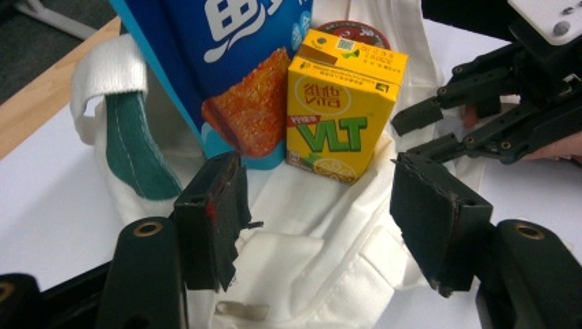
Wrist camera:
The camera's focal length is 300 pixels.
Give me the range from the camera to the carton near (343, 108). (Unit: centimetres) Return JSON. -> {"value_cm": 18.0}
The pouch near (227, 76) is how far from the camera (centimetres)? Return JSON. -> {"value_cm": 15.6}
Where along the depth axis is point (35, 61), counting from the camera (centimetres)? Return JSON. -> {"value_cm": 120.5}
